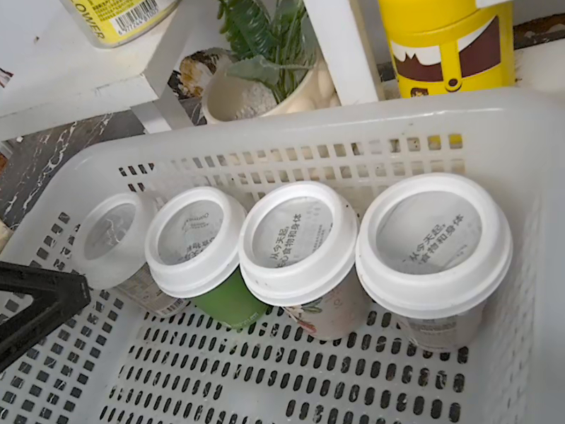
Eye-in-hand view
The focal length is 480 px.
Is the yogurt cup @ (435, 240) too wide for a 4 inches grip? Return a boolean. false
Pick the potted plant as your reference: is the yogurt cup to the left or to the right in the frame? right
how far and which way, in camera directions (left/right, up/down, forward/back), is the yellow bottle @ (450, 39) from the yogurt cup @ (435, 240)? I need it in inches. right by 0.8, then up by 4.3, then forward by 1.3
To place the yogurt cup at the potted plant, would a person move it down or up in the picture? up
